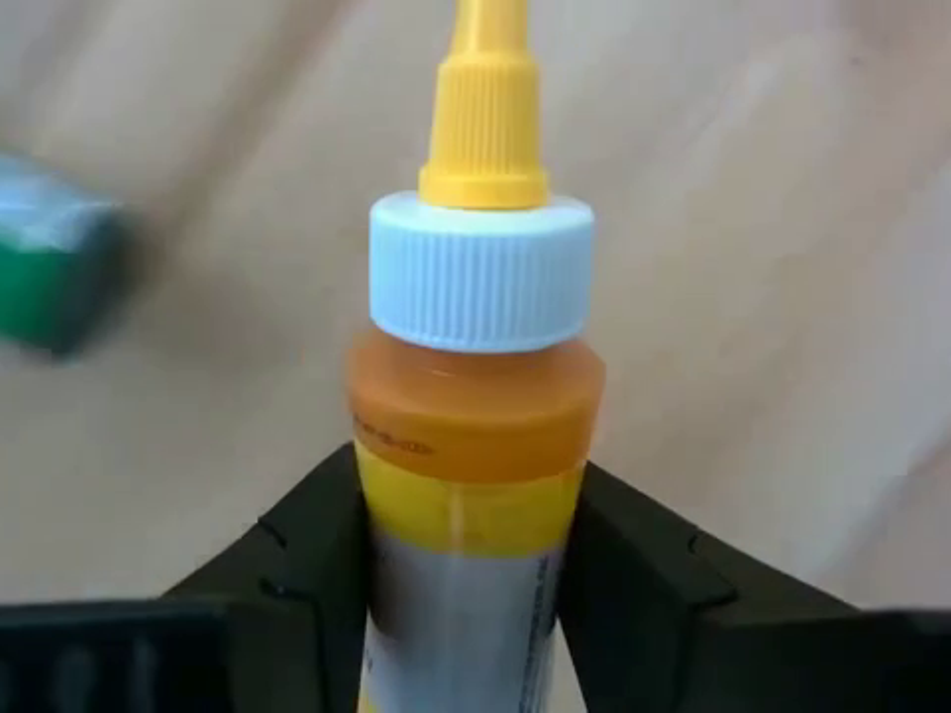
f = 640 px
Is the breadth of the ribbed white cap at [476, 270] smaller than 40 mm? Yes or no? Yes.
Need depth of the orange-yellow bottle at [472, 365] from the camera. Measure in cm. That's 7.6 cm.
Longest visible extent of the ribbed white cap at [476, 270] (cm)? 2.6 cm end to end.
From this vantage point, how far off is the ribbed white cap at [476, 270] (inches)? 2.8 in or so.
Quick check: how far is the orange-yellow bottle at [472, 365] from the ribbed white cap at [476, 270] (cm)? Best guess: 1.2 cm.
